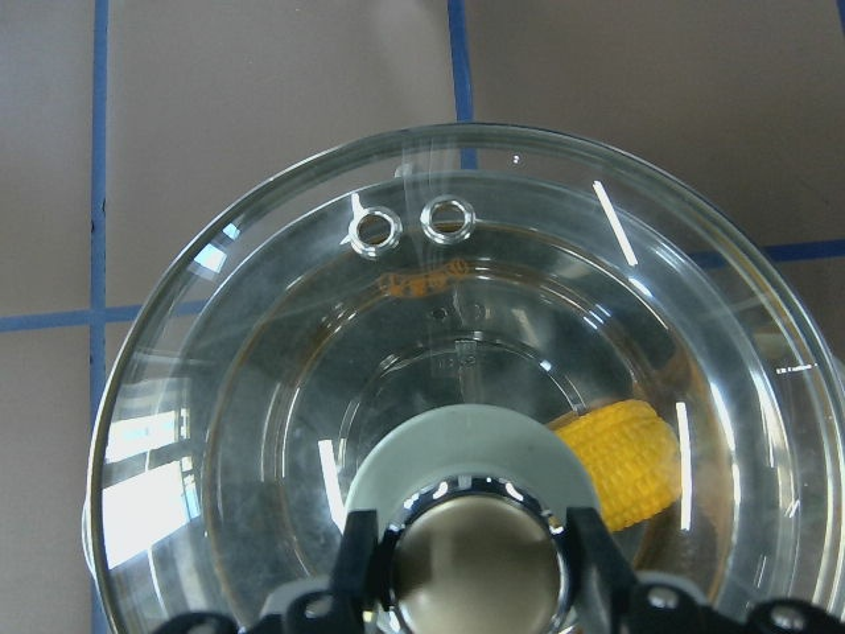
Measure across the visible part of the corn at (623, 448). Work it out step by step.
Physical span ≈ 4.6 cm
Opposite edges: (600, 408), (659, 512)
Span in the image = √((659 - 600)² + (512 - 408)²) = 120 px
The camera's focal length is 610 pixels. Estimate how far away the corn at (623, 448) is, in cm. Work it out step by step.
Depth = focal length × physical span / span in the image = 610 × 4.6 / 120 = 23.4 cm
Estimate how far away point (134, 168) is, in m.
0.400
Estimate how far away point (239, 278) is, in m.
0.235
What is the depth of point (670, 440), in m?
0.238
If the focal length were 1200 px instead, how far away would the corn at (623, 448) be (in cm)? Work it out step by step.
Depth = focal length × physical span / span in the image = 1200 × 4.6 / 120 = 46.0 cm
